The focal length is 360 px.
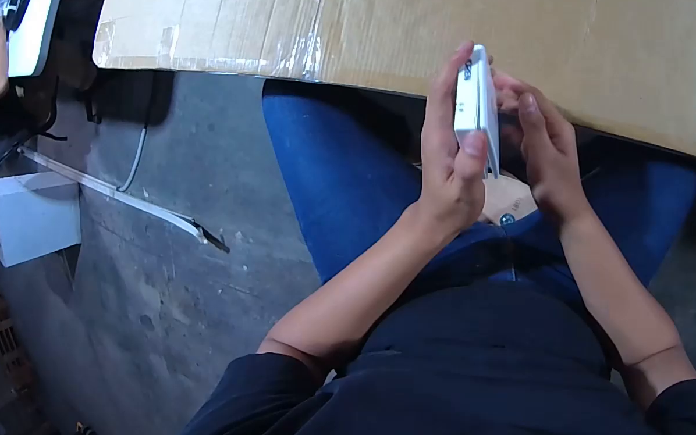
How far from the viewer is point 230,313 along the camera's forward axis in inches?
60.40

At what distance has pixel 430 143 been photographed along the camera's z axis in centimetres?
28.9

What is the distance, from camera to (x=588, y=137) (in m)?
0.574

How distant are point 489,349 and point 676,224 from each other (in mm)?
372

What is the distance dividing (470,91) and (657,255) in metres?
0.415

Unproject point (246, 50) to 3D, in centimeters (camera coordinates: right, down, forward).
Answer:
(-15.8, -23.5, 47.1)

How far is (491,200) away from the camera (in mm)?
547

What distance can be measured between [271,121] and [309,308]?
1.082ft

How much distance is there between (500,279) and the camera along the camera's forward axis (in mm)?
382

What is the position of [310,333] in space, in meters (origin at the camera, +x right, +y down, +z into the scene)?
(-0.045, 0.128, 0.381)

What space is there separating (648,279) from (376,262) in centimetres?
41.3

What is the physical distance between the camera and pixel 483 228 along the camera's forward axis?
1.570 ft

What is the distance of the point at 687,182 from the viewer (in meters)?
0.346

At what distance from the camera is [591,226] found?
0.303 metres

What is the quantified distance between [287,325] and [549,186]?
1.045 ft

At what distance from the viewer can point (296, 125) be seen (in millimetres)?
530

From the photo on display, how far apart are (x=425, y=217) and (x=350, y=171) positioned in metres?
0.189

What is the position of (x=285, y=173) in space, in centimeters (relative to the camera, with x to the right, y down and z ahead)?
(-10.1, -6.7, 56.5)
